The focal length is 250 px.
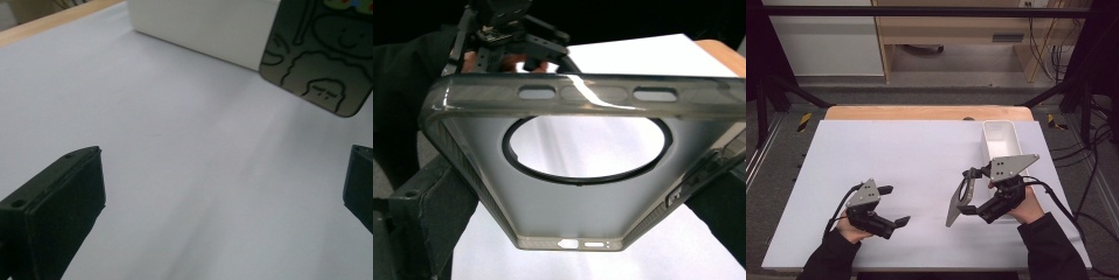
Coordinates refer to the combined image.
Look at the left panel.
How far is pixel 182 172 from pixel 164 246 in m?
0.07

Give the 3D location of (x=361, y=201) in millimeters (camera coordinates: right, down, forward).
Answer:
(59, 21, 82)

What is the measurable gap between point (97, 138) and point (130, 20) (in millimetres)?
232

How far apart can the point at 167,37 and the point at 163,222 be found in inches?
11.11

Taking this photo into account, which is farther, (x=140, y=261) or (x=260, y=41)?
(x=260, y=41)

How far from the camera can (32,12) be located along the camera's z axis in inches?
63.90

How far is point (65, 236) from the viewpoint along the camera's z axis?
2.80 inches

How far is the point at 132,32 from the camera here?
1.337 ft

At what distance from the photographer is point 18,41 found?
0.38m

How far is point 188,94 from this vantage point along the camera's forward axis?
0.30 meters

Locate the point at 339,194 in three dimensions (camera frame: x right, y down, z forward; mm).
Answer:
(131, 46, 209)

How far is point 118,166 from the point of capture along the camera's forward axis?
225 millimetres

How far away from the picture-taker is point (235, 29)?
1.008 ft

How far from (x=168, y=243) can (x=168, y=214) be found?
0.073 ft

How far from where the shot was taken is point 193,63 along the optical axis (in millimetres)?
346

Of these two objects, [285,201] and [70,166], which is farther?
[285,201]

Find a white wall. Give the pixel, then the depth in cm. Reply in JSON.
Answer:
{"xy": [206, 23], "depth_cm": 32.4}

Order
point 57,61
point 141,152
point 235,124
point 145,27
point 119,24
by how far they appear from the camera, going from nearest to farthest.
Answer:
point 141,152, point 235,124, point 57,61, point 145,27, point 119,24
